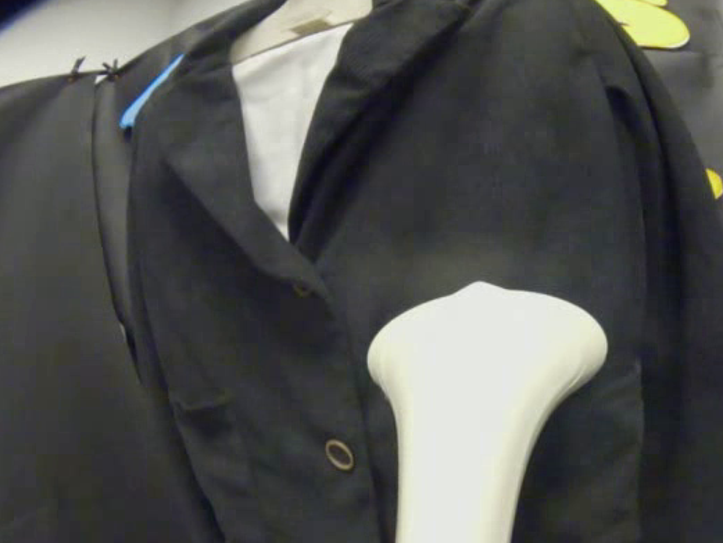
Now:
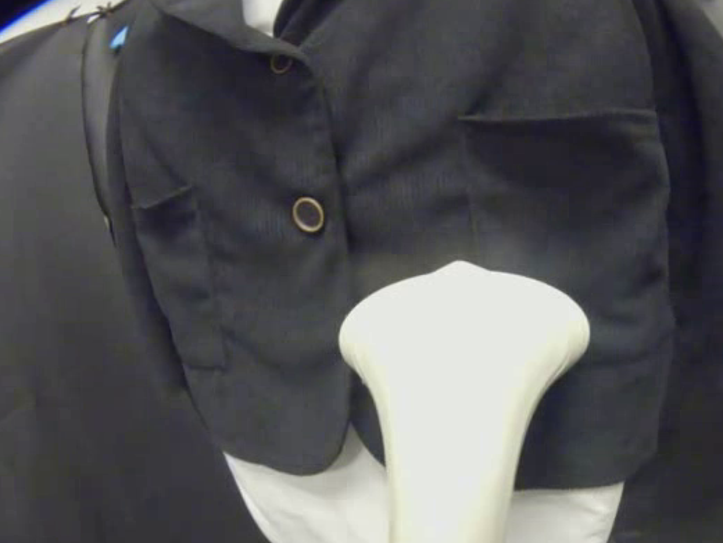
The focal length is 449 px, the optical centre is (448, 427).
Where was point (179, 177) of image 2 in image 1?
[213, 376]
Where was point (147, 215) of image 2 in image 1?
[184, 405]
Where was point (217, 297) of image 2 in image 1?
[260, 496]
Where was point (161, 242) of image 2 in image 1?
[201, 434]
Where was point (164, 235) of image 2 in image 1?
[203, 429]
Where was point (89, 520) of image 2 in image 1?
out of view
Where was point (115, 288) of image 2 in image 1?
[133, 395]
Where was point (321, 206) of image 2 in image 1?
[355, 444]
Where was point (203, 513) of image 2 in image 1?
out of view
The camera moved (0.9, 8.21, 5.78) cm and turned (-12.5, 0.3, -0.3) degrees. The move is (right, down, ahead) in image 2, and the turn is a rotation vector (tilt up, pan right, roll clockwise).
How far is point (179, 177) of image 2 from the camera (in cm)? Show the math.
In image 1: (213, 376)
Lens distortion: too large to triangulate
Depth ≈ 19.7 cm
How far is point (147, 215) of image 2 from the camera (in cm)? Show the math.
In image 1: (184, 405)
Lens distortion: too large to triangulate
Depth ≈ 21.2 cm
